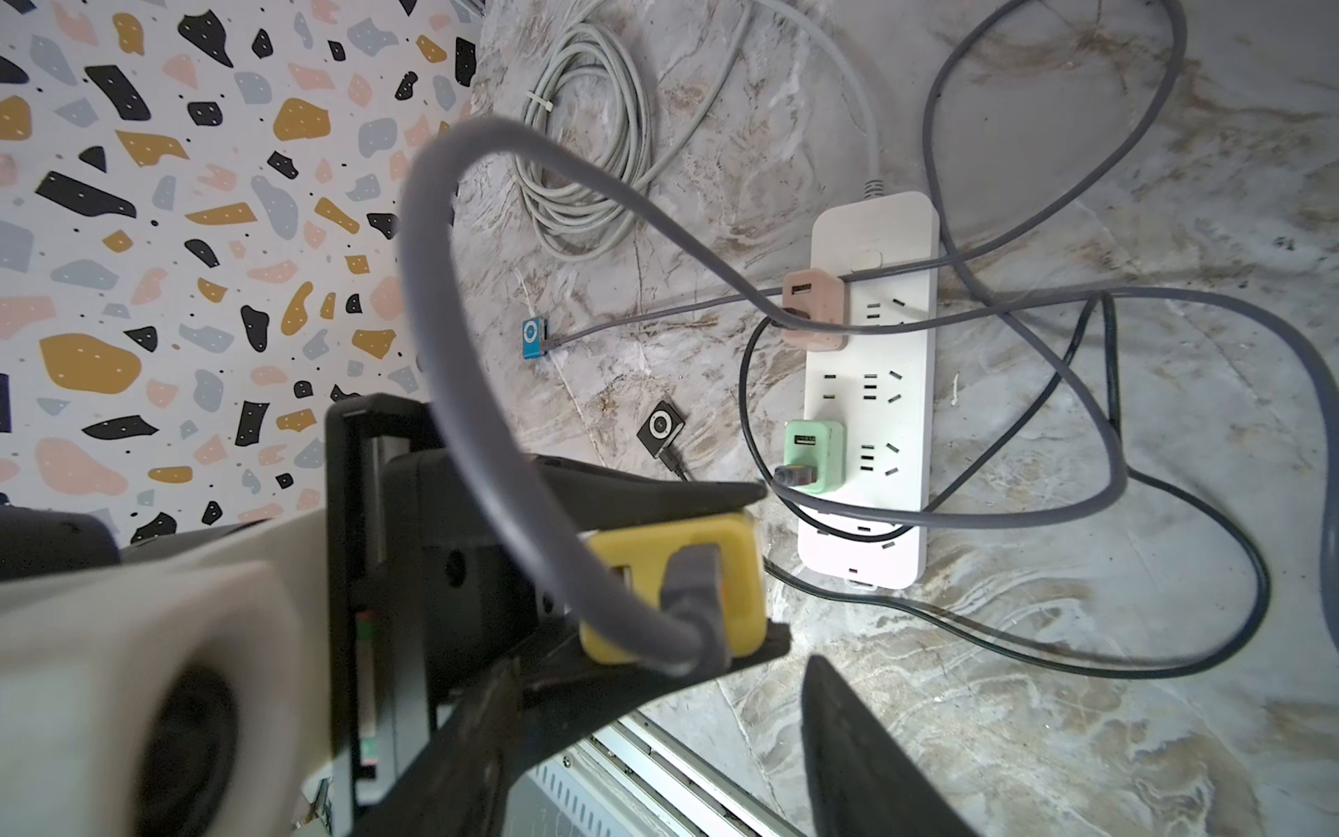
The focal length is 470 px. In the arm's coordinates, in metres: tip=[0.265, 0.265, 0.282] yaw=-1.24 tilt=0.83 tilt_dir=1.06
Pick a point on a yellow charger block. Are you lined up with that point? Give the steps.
Yellow charger block: at (744, 580)
Spot straight below the gripper: (665, 681)
Error right in the image ~ 0.014 m
Error up in the image ~ 0.019 m
Image right, in the arm's axes = (cos(yaw), sin(yaw)) = (cos(-1.24), sin(-1.24)) = (0.325, -0.946)
Image up, in the arm's axes = (-sin(yaw), cos(yaw)) = (0.946, 0.325)
Move = error right * image right + error up * image up = 0.014 * (0.325, -0.946) + 0.019 * (0.946, 0.325) = (0.023, -0.007) m
New position = tip + move = (0.265, 0.265) + (0.023, -0.007) = (0.288, 0.258) m
Length of the move = sqrt(0.023**2 + (-0.007)**2) = 0.024 m
Lined up (within 0.02 m)? 0.024 >= 0.02, so no
